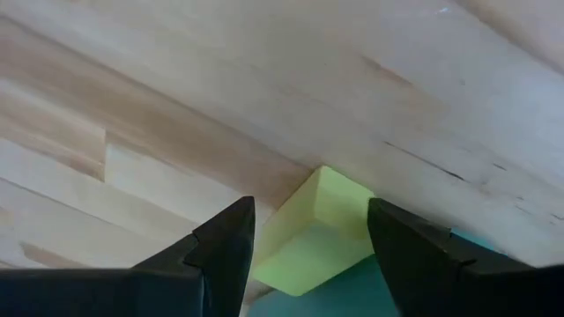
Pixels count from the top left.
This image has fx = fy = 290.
tell me up or down in the wrist image to point at the pale green block
Answer: Down.
Depth of the pale green block from the viewer?
Answer: 4.4 inches.
